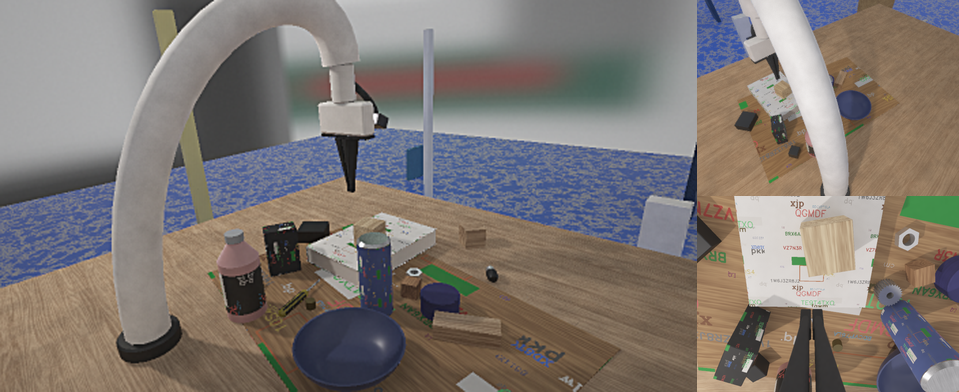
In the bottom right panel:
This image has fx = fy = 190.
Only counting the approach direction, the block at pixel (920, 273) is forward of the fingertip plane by 130 mm.
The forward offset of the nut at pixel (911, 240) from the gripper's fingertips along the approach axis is 150 mm.
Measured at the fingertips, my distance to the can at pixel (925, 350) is 157 mm.
